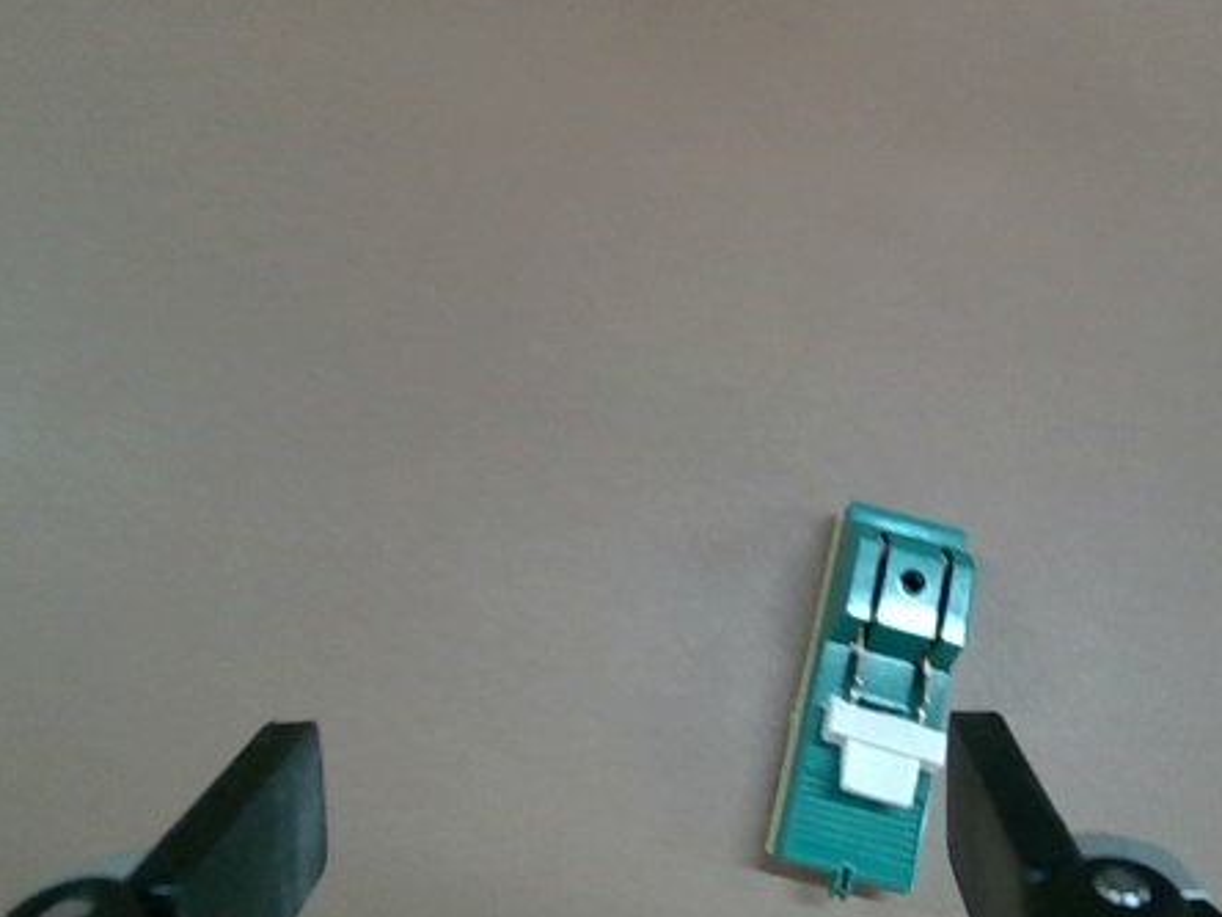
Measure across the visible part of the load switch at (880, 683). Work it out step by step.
Real size ≈ 11.8 cm
Opposite edges: (833, 889), (918, 519)
Size in the image = sqrt((918 - 833)^2 + (889 - 519)^2) = 380 px
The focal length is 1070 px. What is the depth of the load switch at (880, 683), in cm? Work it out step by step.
Distance = focal length * real size / size in the image = 1070 * 11.8 / 380 = 33.2 cm
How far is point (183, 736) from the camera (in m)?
0.34
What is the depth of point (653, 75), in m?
0.46
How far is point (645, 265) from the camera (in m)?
0.43
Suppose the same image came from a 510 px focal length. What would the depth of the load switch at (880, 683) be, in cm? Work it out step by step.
Distance = focal length * real size / size in the image = 510 * 11.8 / 380 = 15.8 cm
